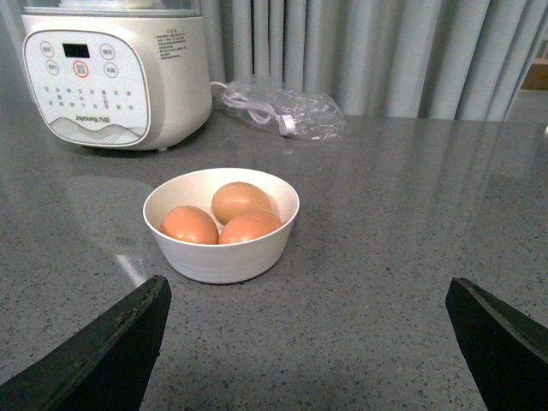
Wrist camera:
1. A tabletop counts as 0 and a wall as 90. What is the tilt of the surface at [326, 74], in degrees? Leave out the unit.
90
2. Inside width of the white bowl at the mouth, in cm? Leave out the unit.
11.3
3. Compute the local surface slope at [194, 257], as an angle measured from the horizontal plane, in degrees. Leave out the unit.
73
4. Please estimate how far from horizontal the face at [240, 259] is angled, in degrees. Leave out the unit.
75
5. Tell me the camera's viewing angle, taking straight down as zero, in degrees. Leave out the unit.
60
